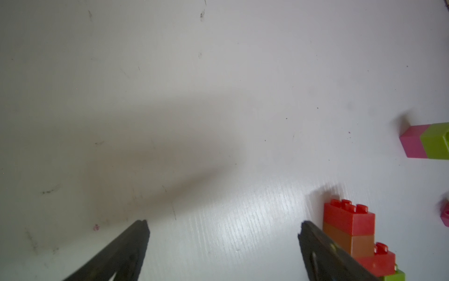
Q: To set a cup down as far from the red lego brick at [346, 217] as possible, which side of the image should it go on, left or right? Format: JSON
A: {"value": "left"}
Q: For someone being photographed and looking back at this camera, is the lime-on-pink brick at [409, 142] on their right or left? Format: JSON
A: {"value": "left"}
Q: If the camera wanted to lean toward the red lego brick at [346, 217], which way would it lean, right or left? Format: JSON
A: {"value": "right"}
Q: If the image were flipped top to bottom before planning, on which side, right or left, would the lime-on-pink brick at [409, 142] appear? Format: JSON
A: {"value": "right"}
